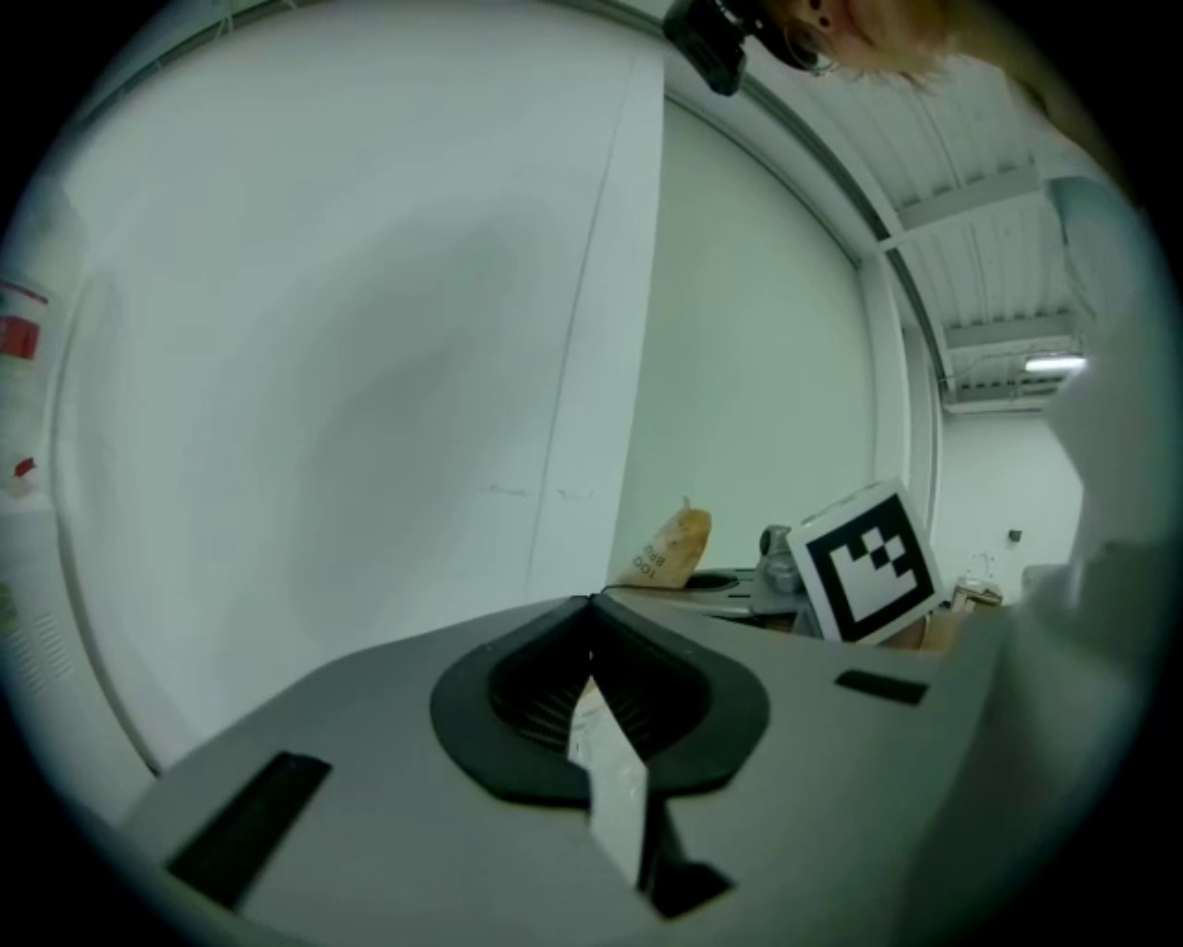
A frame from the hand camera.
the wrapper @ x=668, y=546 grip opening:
32mm
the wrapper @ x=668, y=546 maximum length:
58mm
